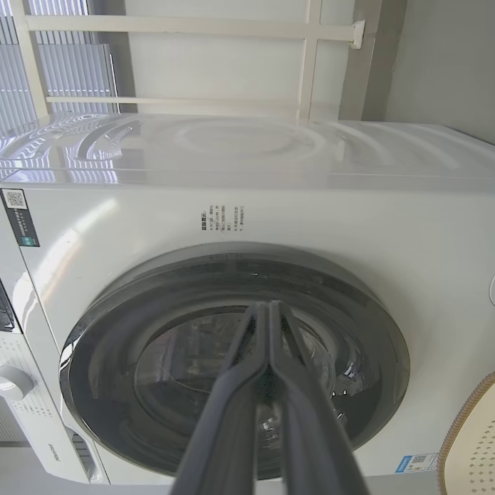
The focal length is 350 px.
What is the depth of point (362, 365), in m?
0.43
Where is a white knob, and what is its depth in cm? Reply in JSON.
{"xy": [12, 383], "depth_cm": 46.7}
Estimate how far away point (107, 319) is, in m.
0.38
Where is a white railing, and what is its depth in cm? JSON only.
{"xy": [310, 30], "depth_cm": 93.7}
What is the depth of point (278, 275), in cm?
35.2
